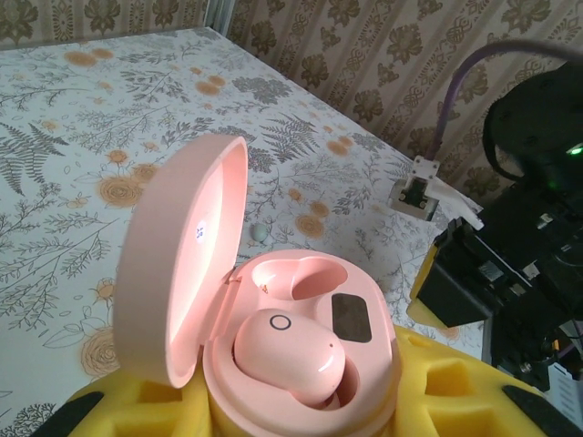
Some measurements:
pixel (x=313, y=63) vs pixel (x=363, y=356), which is further away pixel (x=313, y=63)
What's the z-distance of the case at (x=364, y=364) from the camera? approximately 6.8 cm
Give the depth of pixel (x=553, y=338) relative to the camera. approximately 47.5 cm
